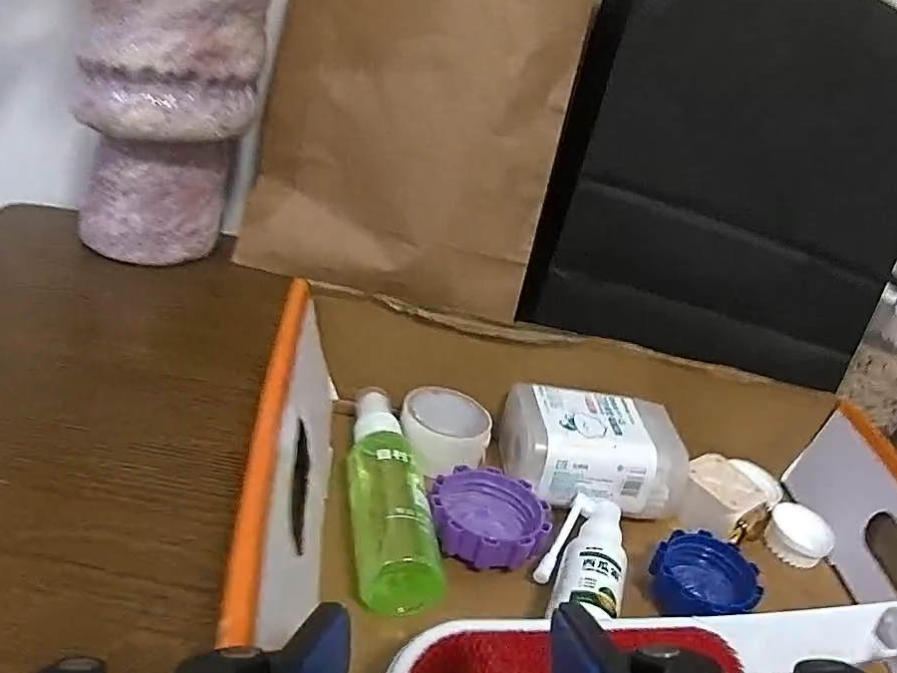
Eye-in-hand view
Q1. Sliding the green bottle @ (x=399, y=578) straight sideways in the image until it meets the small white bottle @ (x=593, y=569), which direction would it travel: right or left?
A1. right

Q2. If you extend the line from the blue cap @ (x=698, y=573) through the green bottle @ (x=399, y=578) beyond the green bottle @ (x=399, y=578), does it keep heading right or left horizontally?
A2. left

